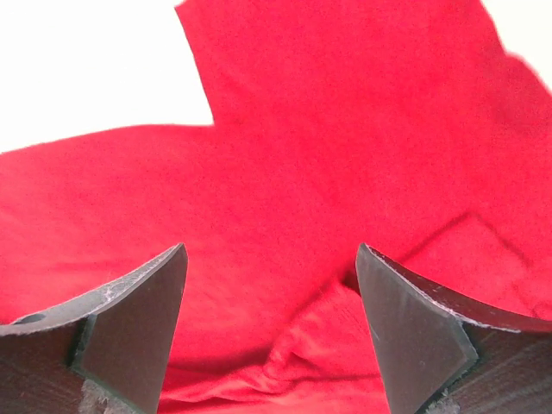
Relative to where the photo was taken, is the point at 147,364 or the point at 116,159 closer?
the point at 147,364

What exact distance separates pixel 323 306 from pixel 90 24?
30.5cm

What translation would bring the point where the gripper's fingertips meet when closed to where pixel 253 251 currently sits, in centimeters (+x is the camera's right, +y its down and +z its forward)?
(-1.6, 1.6, 13.5)

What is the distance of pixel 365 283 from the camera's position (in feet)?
0.442

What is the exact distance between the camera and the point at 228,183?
277 millimetres

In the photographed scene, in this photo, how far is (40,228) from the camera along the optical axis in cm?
33.1

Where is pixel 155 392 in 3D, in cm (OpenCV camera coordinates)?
(-3.9, 6.1, 11.1)

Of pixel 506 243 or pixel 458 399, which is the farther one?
pixel 506 243

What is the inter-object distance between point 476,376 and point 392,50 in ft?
0.738

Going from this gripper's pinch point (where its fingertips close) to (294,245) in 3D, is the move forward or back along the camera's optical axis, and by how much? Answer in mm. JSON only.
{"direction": "forward", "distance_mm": 126}

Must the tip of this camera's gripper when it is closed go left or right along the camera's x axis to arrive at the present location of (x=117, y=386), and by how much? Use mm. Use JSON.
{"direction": "left", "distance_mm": 38}

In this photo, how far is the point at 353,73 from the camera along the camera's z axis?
240 mm

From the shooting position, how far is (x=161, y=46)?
0.268 m

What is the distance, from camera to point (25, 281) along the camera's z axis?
350 mm

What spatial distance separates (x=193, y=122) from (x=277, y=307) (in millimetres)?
170

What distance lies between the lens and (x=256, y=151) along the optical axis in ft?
0.876

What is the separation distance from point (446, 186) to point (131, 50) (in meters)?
0.269

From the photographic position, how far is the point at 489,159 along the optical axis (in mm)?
231

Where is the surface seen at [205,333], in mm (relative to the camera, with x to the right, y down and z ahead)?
(-63, 116, 311)

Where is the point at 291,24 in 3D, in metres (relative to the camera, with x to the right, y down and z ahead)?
(0.012, -0.133, 0.243)

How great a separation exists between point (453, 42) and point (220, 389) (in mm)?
333

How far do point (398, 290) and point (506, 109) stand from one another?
195 millimetres

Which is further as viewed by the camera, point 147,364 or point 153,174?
point 153,174

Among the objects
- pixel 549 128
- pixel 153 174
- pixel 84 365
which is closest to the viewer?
pixel 84 365

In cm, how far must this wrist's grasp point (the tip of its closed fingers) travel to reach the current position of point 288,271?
13.6

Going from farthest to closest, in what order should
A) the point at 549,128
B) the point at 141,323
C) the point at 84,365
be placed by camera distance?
the point at 549,128
the point at 141,323
the point at 84,365

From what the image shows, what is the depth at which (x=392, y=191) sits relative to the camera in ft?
0.820
